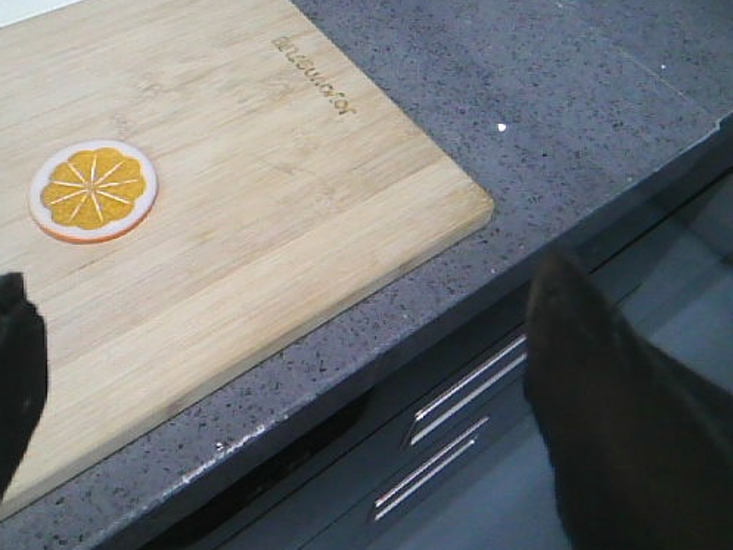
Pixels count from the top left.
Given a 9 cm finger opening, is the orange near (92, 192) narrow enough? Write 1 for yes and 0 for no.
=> 1
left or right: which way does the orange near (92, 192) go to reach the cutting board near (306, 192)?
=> Right
